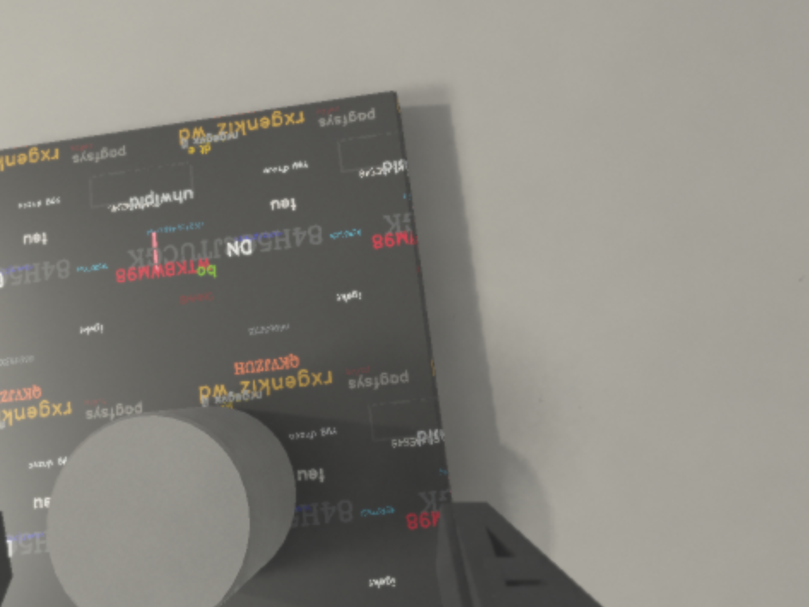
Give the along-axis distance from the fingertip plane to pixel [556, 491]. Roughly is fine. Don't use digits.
Thirteen centimetres.

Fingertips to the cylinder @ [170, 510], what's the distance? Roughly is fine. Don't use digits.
Eleven centimetres.

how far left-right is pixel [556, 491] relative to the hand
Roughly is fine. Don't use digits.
Right: eight centimetres.

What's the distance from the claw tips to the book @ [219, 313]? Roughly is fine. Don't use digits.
Seventeen centimetres.

